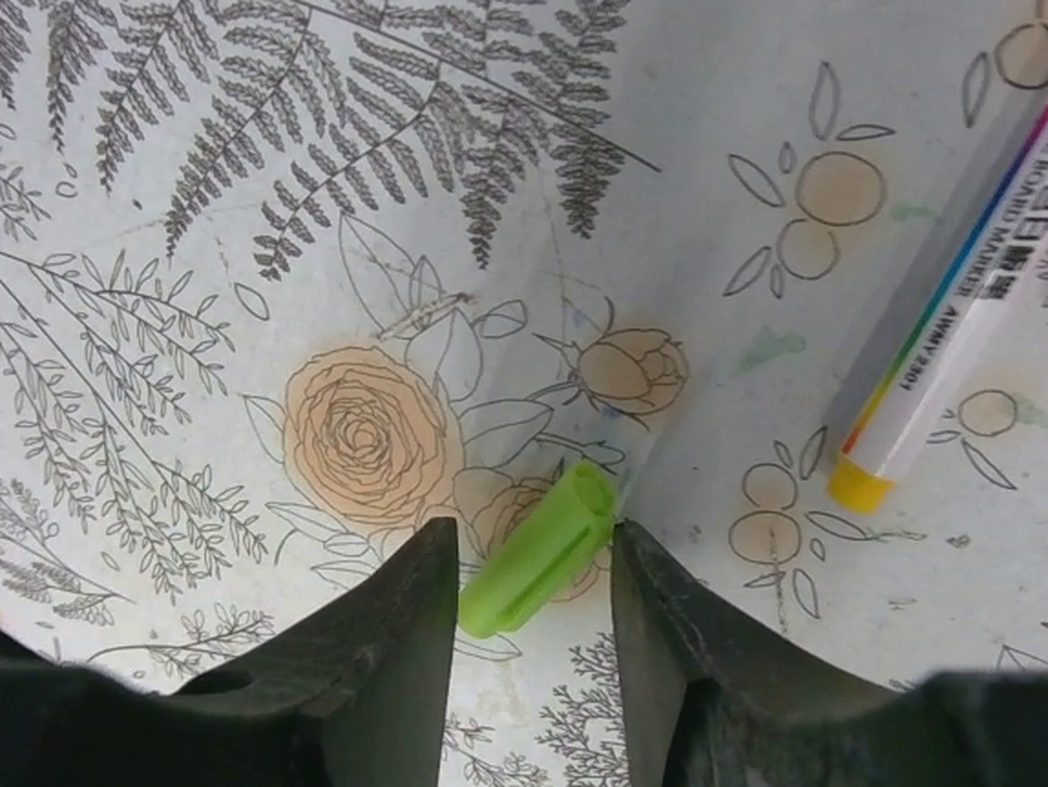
how far and which way, in camera directions (left/right, up/down, forward/back), is the pen at <963, 307> from the lime green cap at <539, 550>? A rough figure will do.
Answer: Right 61 mm, then up 40 mm, then back 37 mm
Does the width of the lime green cap at <539, 550> fall short of 40 mm? (yes/no)
Answer: Yes
